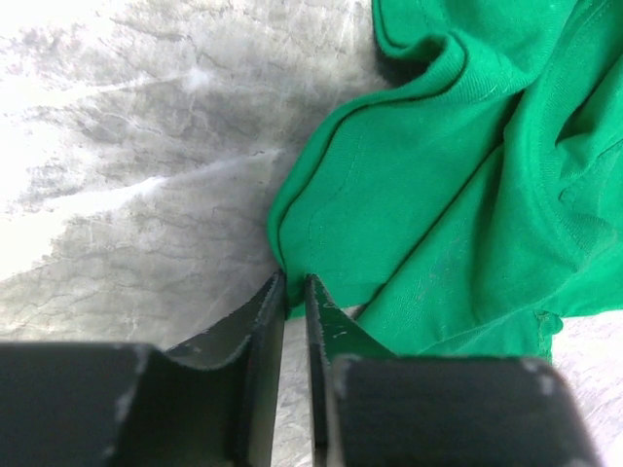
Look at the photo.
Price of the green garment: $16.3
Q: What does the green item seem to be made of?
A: It seems to be made of soft knitted fabric.
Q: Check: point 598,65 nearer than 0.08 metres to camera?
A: no
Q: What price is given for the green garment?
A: The green garment's price is given as $16.3.
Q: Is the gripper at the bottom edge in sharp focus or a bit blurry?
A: A bit blurry
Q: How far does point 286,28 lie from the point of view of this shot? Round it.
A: ~0.12 metres
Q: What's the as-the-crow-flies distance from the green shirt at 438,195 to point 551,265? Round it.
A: ~0.05 metres
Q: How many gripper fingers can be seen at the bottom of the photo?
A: Two fingers
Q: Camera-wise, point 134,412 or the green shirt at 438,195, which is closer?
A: point 134,412
